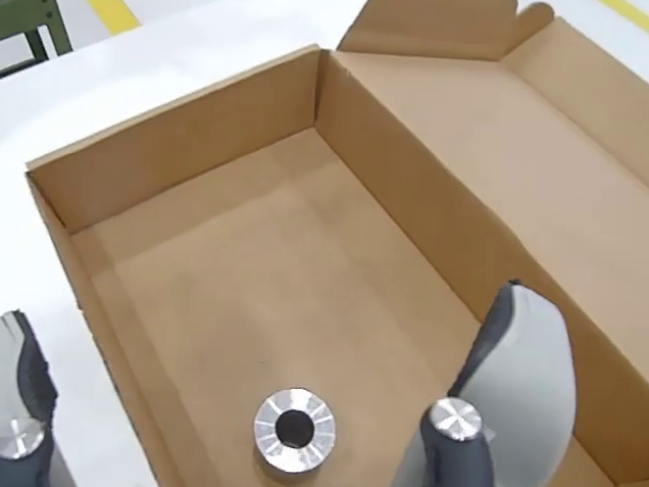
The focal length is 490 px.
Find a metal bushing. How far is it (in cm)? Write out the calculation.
Position in the image: (294, 427)
Endpoints: (284, 390), (305, 474)
Size in the image = sqrt((305 - 284)^2 + (474 - 390)^2) = 87 px
Physical size ≈ 3.8 cm
Depth = focal length * physical size / size in the image = 490 * 3.8 / 87 = 21.4 cm
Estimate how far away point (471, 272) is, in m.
0.28
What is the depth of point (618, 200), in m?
0.31
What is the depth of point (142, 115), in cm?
29.9
